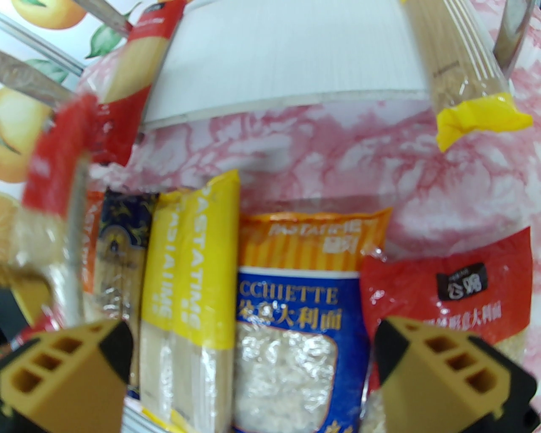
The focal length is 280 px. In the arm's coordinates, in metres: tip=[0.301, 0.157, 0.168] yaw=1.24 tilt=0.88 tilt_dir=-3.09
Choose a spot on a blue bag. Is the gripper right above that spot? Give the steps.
Blue bag: pixel (296, 338)
Spot straight below the gripper: (323, 316)
Offset right in the picture ~ -0.022 m
Offset up in the picture ~ -0.017 m
Picture right, in the arm's axes = (cos(yaw), sin(yaw)) = (cos(1.24), sin(1.24)) = (0.325, 0.946)
Picture up, in the arm's axes = (-sin(yaw), cos(yaw)) = (-0.946, 0.325)
Move = offset right * picture right + offset up * picture up = -0.022 * (0.325, 0.946) + (-0.017) * (-0.946, 0.325) = (0.009, -0.026) m
New position = tip + move = (0.301, 0.157) + (0.009, -0.026) = (0.310, 0.131) m
Length of the move = sqrt(0.009**2 + (-0.026)**2) = 0.028 m
Lined up (within 0.02 m)? 0.028 >= 0.02, so no
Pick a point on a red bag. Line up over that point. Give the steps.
Red bag: pixel (457, 275)
Spot straight below the gripper: (323, 316)
Offset right in the picture ~ 0.107 m
Offset up in the picture ~ 0.019 m
Picture right, in the arm's axes = (cos(yaw), sin(yaw)) = (cos(1.24), sin(1.24)) = (0.325, 0.946)
Picture up, in the arm's axes = (-sin(yaw), cos(yaw)) = (-0.946, 0.325)
Move = offset right * picture right + offset up * picture up = 0.107 * (0.325, 0.946) + 0.019 * (-0.946, 0.325) = (0.017, 0.107) m
New position = tip + move = (0.301, 0.157) + (0.017, 0.107) = (0.318, 0.264) m
Length of the move = sqrt(0.017**2 + 0.107**2) = 0.108 m
Lined up to begin with (within 0.02 m)? 0.108 >= 0.02, so no
